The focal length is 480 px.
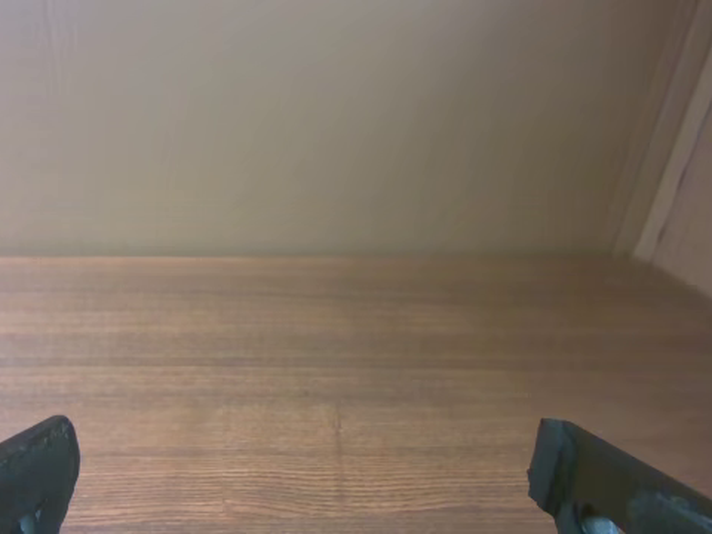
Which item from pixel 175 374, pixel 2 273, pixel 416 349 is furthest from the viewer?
pixel 2 273

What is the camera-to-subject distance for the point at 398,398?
1.300 ft

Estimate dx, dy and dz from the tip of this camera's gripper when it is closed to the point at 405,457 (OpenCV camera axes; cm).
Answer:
(4.3, 9.8, 24.5)

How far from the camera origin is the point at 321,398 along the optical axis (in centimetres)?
38.7

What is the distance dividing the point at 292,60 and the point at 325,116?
74mm

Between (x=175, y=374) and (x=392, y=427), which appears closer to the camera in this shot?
(x=392, y=427)

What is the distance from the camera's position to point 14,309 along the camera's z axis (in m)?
0.460

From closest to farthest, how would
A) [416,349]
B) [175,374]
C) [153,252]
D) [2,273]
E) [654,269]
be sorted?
[175,374], [416,349], [2,273], [153,252], [654,269]

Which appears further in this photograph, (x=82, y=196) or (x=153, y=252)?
(x=153, y=252)

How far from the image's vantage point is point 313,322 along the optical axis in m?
0.489

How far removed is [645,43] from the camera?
613 millimetres

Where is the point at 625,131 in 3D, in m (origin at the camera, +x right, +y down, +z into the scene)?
(0.349, -0.177, 0.656)

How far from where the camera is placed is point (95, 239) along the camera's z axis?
0.592 meters

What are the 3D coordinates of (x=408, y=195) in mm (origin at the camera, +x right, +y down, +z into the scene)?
(68, -95, 642)

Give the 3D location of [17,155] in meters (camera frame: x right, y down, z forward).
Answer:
(-0.402, -0.133, 0.533)

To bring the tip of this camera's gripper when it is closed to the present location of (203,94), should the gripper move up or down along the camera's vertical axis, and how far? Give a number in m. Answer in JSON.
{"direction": "up", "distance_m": 0.236}

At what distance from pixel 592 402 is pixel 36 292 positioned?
555 mm

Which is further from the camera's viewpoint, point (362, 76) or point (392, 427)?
point (362, 76)

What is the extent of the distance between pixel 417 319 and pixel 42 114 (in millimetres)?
483

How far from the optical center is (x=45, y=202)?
0.561 metres

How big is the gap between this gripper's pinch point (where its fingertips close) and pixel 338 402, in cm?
29.8

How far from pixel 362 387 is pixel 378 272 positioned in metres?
0.227

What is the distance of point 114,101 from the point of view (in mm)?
529

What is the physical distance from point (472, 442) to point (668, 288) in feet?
1.377

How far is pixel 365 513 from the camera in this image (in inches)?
11.63

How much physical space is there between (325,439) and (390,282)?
0.883ft

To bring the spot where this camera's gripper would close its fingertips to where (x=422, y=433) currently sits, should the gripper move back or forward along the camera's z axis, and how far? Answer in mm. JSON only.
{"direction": "forward", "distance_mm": 268}
